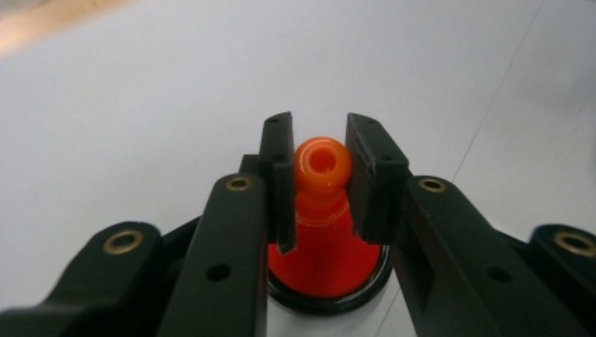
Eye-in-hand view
(1) Going by depth from the camera, is the spot at x=577, y=18 the nearer one relative to the spot at x=35, y=148? (yes/no)
Solution: no
(2) Estimate how far the spot at x=35, y=148 lies from the spot at x=470, y=38 in the physical scene. Answer in metres. Reply in plain English.
Solution: Best guess: 0.330 metres.
(3) As seen in the photo, which lies farther from the camera: the spot at x=16, y=319 or the spot at x=470, y=38? Reply in plain English.
Solution: The spot at x=470, y=38 is deeper.
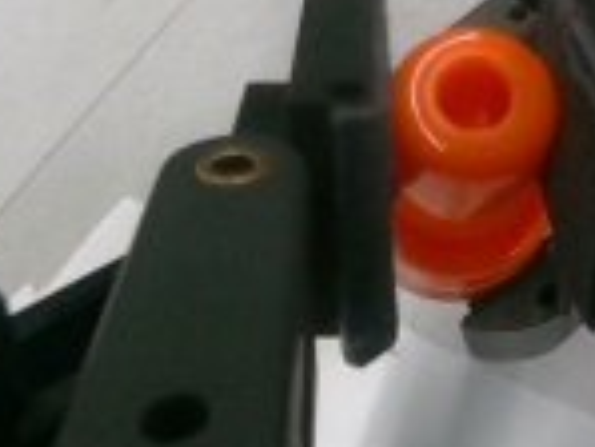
(4) Going by depth from the camera, is the spot at x=477, y=37 the nearer one relative to the spot at x=17, y=205? (yes/no)
Solution: yes
(5) Estimate how far the spot at x=545, y=241 lies from the spot at x=117, y=249 in the physical scene. Answer in metres. Reply in plain English.
Solution: Best guess: 0.109 metres.
(6) As seen in the photo, which lies farther from the camera: the spot at x=241, y=369 or the spot at x=545, y=241? Reply in plain English.
Solution: The spot at x=545, y=241 is deeper.
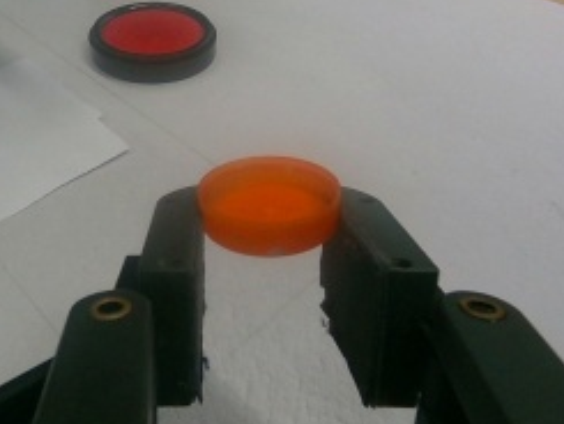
(7) Going by depth from the camera, is the spot at x=63, y=167 the nearer one relative to the spot at x=505, y=164? (yes/no)
Solution: yes
(8) Estimate how far the spot at x=505, y=164 lies from the spot at x=376, y=141 in the physical scene. Answer in metres. Reply in plain English.
Solution: Best guess: 0.057 metres.
(9) As seen in the photo, which lies farther from the camera: the spot at x=512, y=171 or the spot at x=1, y=245? Reply in plain English.
Solution: The spot at x=512, y=171 is deeper.
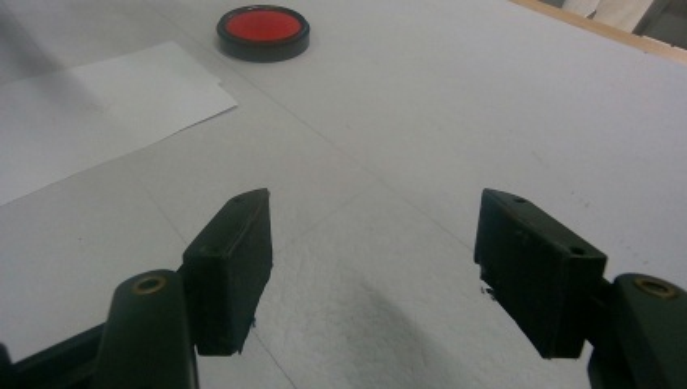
(10) Going by depth from the camera, is the spot at x=276, y=315 the nearer one relative to the spot at x=208, y=154? (yes/no)
Solution: yes
(11) Estimate how far the spot at x=576, y=219 lies from the spot at x=365, y=51 in the physical scene. Answer in metres. Reply in plain English.
Solution: Best guess: 0.187 metres.
(12) As seen in the photo, which lies farther from the camera: the spot at x=373, y=273 or the spot at x=224, y=51? Reply in plain English.
Solution: The spot at x=224, y=51 is deeper.
